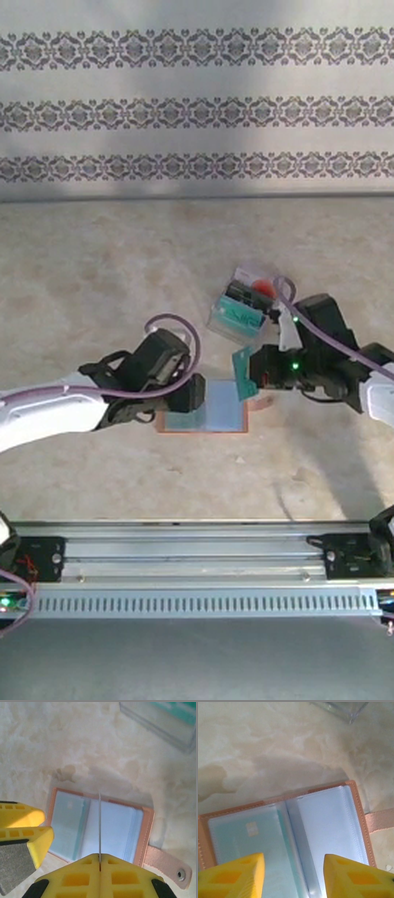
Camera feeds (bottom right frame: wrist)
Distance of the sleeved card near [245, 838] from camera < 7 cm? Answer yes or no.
No.
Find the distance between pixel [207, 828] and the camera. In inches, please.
4.9
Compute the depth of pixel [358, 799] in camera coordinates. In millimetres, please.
177
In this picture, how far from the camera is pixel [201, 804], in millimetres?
127
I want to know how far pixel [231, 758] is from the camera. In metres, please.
0.139
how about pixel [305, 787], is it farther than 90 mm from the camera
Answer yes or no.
Yes.
